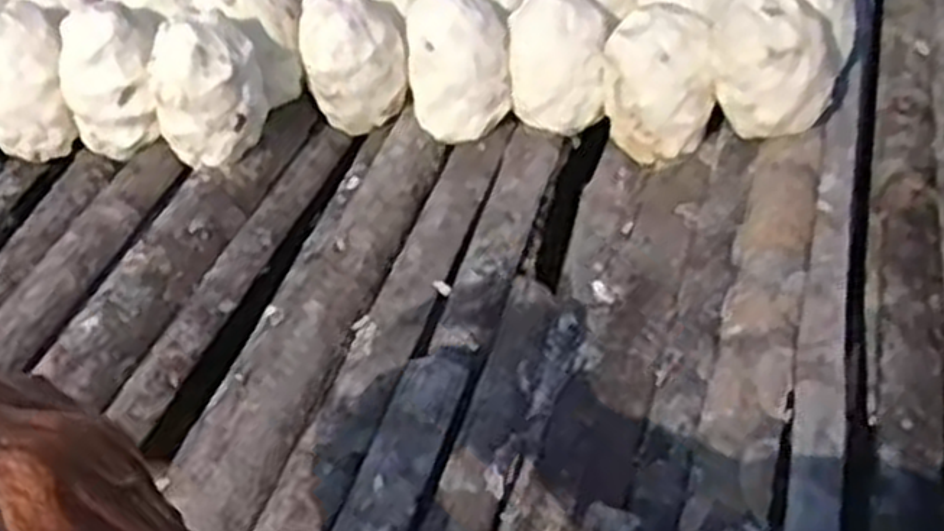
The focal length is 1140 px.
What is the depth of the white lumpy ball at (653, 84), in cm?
84.1
